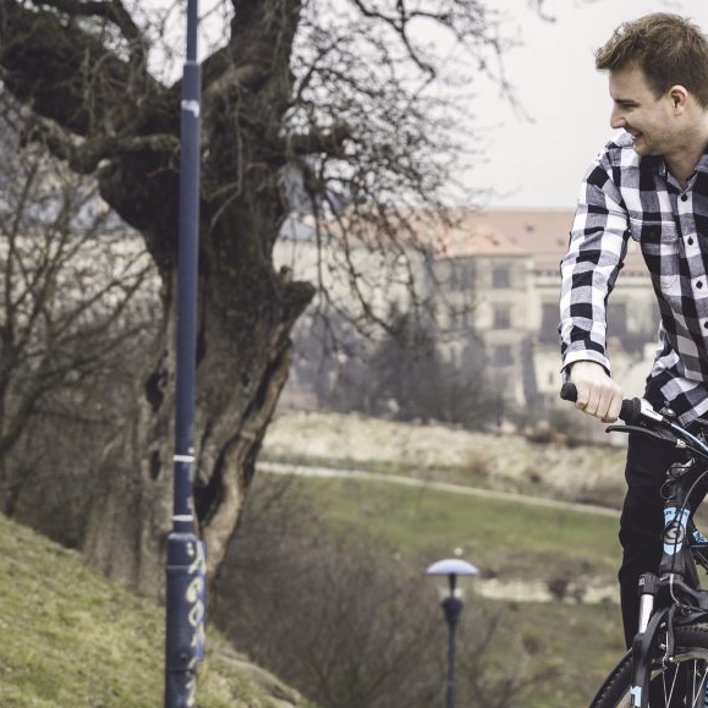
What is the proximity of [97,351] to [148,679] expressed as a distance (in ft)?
49.4

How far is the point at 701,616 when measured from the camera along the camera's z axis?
14.7 ft

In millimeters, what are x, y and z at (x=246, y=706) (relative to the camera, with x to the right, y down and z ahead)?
(-725, 2373, 13799)

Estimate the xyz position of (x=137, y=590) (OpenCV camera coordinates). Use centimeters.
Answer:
(-188, 205, 1785)

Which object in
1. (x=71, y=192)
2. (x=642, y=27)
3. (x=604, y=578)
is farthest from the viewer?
(x=604, y=578)

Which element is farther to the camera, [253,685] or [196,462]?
[196,462]

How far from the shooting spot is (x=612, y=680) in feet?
14.7

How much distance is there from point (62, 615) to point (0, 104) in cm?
525

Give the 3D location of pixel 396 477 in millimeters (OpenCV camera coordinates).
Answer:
(1638, 4725, 78755)

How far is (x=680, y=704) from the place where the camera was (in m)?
4.41

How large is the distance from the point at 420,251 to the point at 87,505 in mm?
11357

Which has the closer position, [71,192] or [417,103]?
[417,103]

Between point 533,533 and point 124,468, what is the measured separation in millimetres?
53873

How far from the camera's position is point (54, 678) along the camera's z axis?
39.6ft

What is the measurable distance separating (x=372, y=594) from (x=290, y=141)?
75.9ft

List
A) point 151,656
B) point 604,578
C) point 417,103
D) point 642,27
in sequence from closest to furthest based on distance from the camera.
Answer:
point 642,27, point 151,656, point 417,103, point 604,578

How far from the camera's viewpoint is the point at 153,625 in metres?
15.5

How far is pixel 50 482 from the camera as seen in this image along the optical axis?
2906 cm

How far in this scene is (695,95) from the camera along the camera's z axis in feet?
15.0

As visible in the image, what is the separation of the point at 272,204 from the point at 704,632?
13.4 metres

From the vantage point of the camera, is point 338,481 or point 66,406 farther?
point 338,481

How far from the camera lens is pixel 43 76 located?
57.5 ft

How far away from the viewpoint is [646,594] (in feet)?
15.0
